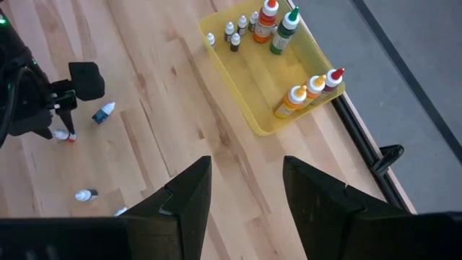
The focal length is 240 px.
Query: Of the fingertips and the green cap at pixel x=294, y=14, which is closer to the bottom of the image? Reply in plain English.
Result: The fingertips are nearer the bottom of the image than the green cap at pixel x=294, y=14.
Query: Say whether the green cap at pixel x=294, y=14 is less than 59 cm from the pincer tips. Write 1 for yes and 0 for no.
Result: 1
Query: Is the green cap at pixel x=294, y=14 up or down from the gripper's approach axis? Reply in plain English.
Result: In the gripper frame, the vertical direction toward the green cap at pixel x=294, y=14 is up.
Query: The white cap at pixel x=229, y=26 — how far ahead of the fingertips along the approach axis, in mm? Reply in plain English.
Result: Moving straight along its axis, the tool tip reaches the level of the white cap at pixel x=229, y=26 after 416 mm.
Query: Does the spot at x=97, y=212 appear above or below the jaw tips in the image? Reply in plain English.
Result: The spot at x=97, y=212 appears below the jaw tips in the image.
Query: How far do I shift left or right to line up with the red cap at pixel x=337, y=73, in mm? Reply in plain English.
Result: Laterally, the red cap at pixel x=337, y=73 lies away from the gripper tips by 170 mm to the right.
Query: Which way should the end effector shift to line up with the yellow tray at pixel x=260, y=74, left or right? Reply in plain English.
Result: To reach the yellow tray at pixel x=260, y=74, the hand has to go right.
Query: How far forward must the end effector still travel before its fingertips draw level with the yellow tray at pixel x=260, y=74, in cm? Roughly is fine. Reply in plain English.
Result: The fingertips would draw level with the yellow tray at pixel x=260, y=74 after a forward move of 41 cm.
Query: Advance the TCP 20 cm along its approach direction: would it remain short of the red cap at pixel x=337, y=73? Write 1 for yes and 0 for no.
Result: 1
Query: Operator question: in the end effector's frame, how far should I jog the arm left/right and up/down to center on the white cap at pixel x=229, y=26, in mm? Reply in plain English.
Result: To line the gripper up with the white cap at pixel x=229, y=26 in its own frame, it should move 10 mm to the left and 81 mm up.
